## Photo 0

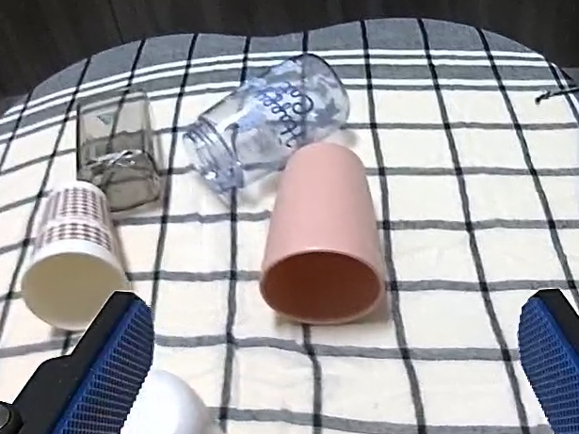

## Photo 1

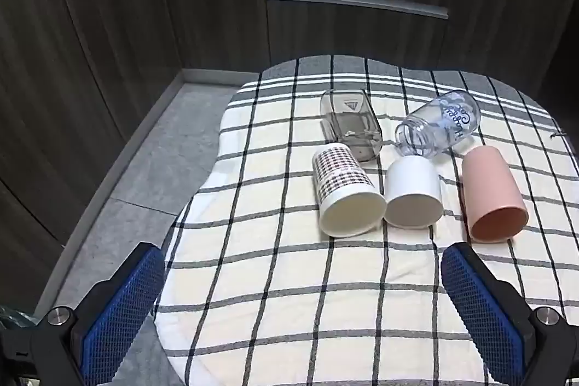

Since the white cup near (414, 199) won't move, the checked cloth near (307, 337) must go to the right in the image to meet it.
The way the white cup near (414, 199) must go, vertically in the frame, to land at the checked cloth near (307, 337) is down.
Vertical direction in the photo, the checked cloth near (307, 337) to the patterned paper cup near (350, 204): up.
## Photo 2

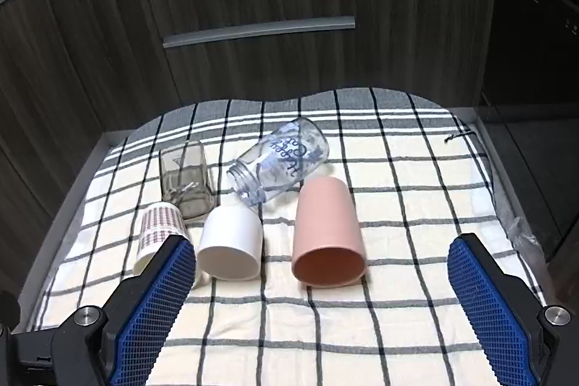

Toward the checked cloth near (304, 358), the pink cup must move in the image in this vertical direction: down.
